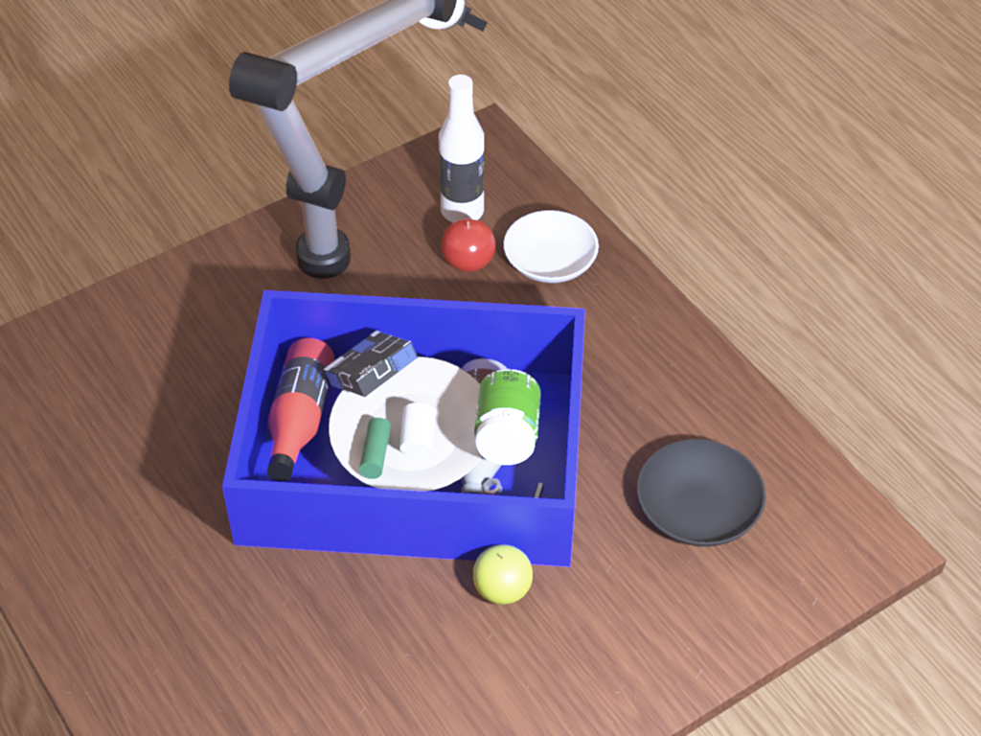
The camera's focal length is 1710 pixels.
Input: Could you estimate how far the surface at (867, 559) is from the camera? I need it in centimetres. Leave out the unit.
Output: 203
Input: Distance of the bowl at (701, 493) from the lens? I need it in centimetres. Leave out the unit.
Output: 209
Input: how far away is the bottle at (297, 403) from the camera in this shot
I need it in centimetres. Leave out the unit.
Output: 205
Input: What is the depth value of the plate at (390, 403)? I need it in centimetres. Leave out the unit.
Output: 210
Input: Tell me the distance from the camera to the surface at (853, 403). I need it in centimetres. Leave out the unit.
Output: 310
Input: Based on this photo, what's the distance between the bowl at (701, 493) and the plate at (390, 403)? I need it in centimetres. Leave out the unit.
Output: 39
